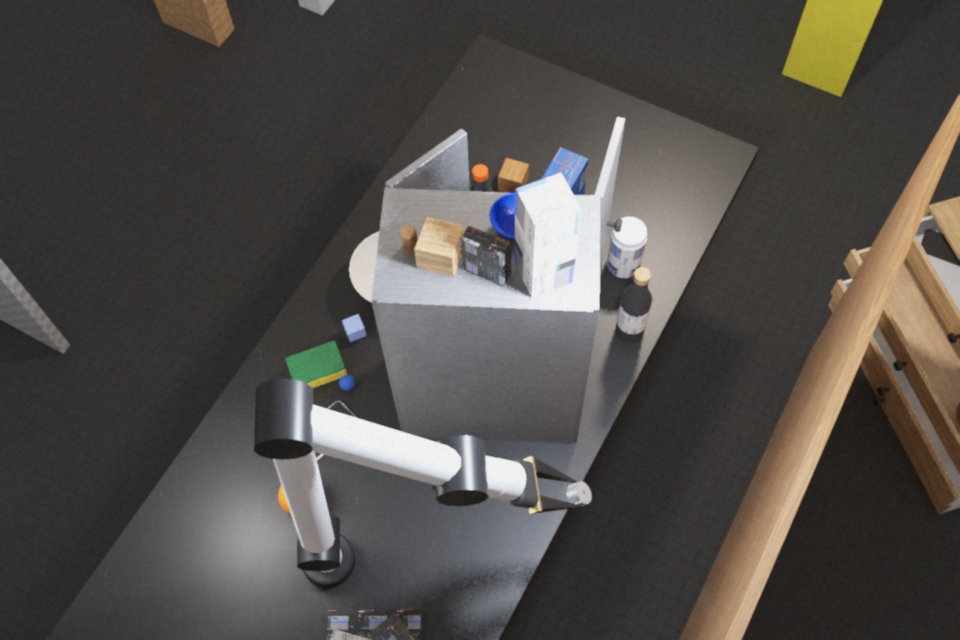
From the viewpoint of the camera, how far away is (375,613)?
6.398ft

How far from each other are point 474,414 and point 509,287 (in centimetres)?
43.4

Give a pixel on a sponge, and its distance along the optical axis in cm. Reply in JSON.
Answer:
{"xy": [317, 365], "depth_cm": 217.0}

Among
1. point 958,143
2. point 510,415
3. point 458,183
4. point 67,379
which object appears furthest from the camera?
point 958,143

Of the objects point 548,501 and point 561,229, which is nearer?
point 561,229

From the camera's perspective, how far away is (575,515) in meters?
2.84

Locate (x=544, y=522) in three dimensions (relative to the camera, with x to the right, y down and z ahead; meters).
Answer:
(0.123, 0.386, 2.047)

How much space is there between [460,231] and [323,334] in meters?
0.70

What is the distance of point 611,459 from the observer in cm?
291.1

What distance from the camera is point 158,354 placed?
10.121 ft

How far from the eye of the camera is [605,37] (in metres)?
3.60

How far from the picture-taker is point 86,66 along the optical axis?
3587mm

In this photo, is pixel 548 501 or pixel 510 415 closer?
pixel 548 501

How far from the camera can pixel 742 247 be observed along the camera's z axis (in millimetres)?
3212

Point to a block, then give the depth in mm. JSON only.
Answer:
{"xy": [512, 176], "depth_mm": 2353}

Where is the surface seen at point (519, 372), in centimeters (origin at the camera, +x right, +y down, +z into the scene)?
(6.8, 9.0, 183.7)

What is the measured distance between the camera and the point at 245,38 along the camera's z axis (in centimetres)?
363.0

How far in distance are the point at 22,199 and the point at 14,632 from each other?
134.2 centimetres

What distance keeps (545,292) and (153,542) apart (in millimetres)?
948
